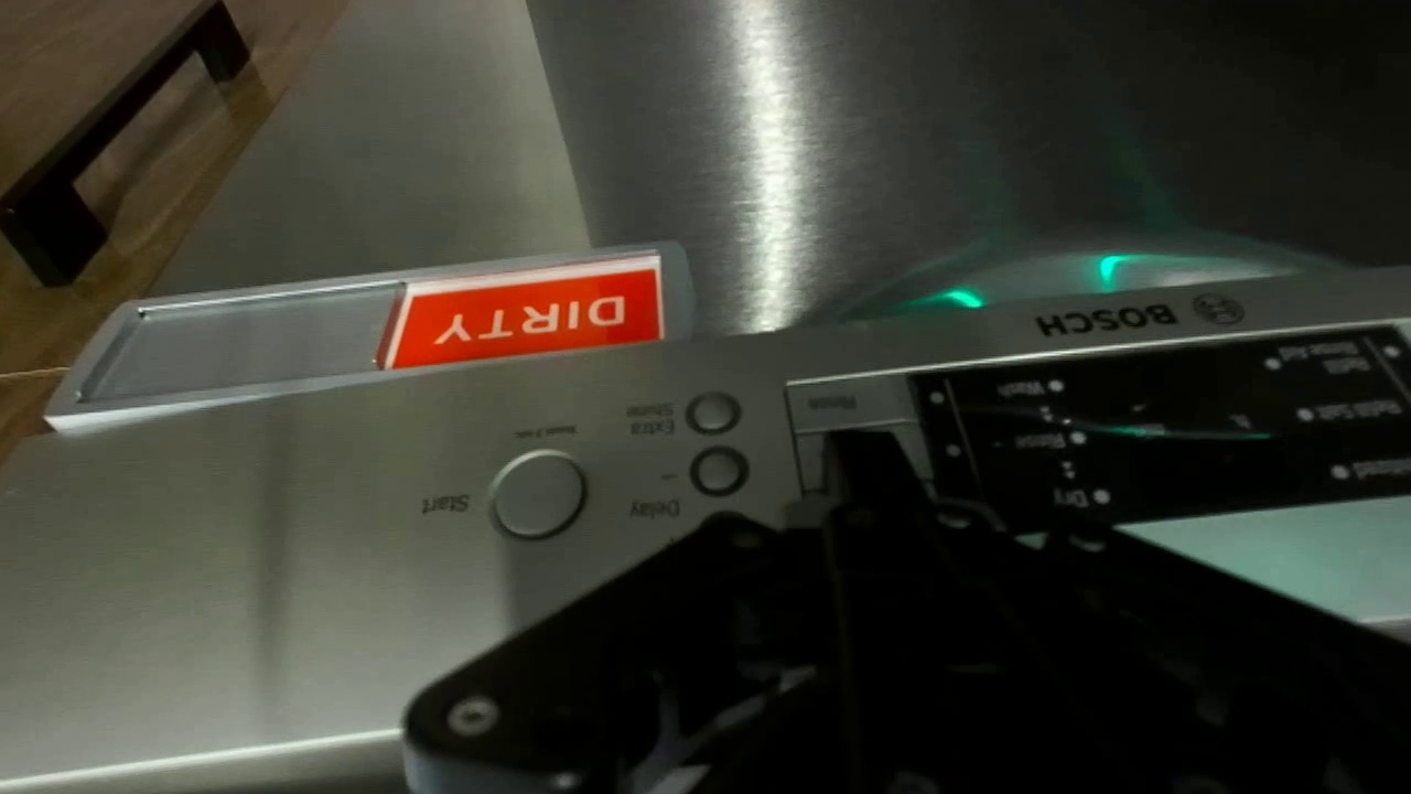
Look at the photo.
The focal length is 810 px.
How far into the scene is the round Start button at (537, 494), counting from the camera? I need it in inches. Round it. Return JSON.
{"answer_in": 7}
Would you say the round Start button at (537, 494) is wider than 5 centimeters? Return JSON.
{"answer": false}
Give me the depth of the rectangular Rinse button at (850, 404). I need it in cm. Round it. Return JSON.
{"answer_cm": 19}
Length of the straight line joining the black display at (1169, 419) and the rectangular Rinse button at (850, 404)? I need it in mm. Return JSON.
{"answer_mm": 72}
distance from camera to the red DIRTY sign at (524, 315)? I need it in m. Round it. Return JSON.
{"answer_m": 0.24}
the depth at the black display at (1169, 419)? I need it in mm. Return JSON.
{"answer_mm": 186}
